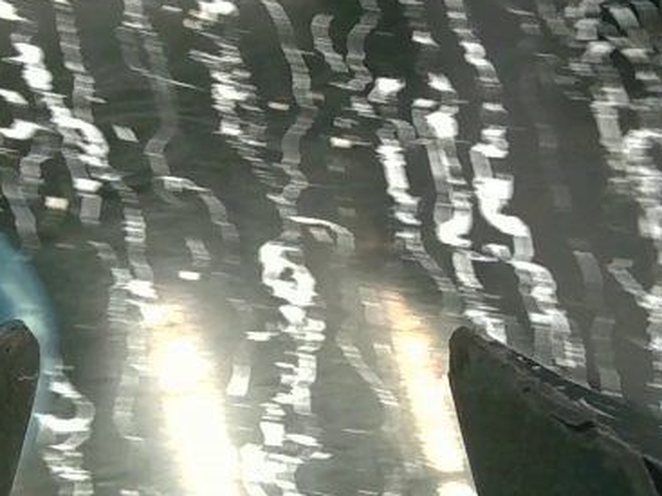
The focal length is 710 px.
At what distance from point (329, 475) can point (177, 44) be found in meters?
0.29

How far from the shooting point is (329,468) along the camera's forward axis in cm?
45.1

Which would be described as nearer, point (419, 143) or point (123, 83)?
point (123, 83)

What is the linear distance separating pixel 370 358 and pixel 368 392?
2.2 centimetres

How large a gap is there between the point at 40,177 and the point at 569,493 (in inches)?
14.43

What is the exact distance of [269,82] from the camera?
460 mm

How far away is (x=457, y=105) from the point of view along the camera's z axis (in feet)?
1.69

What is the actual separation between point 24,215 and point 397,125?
254 millimetres

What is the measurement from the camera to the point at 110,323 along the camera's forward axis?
40.6cm

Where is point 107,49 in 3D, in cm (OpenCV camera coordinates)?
(-13.8, -12.2, 42.0)

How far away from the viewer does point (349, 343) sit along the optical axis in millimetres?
464

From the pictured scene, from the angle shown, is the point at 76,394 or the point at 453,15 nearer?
the point at 76,394

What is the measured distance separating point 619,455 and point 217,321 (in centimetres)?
35.9

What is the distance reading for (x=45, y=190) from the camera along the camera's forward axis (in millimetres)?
398

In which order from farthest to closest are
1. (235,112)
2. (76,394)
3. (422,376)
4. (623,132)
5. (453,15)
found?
(623,132) → (453,15) → (422,376) → (235,112) → (76,394)

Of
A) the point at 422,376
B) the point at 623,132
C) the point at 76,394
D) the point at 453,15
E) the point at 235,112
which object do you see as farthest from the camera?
the point at 623,132

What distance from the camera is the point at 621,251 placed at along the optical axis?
55.9cm

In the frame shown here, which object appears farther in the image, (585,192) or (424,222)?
(585,192)

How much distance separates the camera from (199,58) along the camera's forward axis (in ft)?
1.45

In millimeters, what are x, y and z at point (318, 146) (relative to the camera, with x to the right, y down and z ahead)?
(-9, -67, 469)

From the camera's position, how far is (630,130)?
1.880ft

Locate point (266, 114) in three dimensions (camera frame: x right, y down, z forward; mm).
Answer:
(-43, -87, 457)

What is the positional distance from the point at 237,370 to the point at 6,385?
0.31 meters
